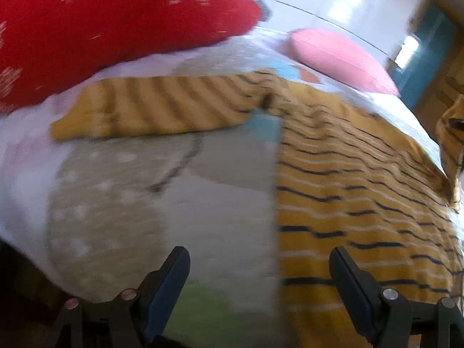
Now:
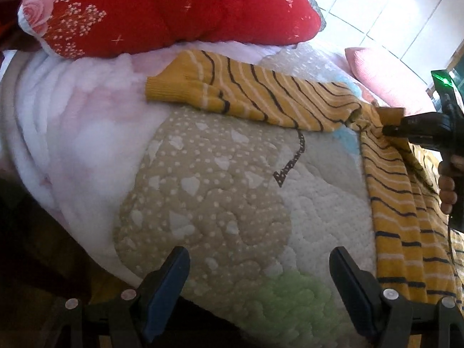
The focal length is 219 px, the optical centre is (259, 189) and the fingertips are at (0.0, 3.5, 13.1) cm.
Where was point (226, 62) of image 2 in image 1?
[128, 83]
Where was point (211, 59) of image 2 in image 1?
[113, 85]
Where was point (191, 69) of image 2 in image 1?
[88, 103]
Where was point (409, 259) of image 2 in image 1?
[324, 253]
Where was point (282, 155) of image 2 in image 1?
[168, 165]
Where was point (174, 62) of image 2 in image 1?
[78, 99]
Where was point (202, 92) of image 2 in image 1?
[94, 122]
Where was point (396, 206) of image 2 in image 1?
[315, 191]
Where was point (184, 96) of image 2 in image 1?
[80, 131]
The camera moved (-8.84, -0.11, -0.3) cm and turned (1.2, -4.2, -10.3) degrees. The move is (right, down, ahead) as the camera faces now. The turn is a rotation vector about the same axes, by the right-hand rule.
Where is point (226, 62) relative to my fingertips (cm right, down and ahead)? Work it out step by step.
Match in image 1: (128, 83)
Lens distortion: too large to triangulate
Depth ≈ 24.7 cm
Right of the camera ≈ -4.2 cm
Down from the camera ≈ -16.4 cm
From the fingertips = (right, down, depth) - fingertips = (-4.2, -16.4, 24.7) - (0.0, 3.5, 13.1) = (-4.2, -19.9, 11.6) cm
Between the fingers? no
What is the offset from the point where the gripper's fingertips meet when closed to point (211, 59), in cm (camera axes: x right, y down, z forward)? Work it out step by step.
Match in image 1: (113, 85)
Lens distortion: too large to triangulate
Depth ≈ 21.8 cm
Right of the camera ≈ -5.6 cm
Down from the camera ≈ -15.2 cm
From the fingertips = (right, down, depth) - fingertips = (-5.6, -15.2, 21.8) - (0.0, 3.5, 13.1) = (-5.6, -18.7, 8.7) cm
Between the fingers? no
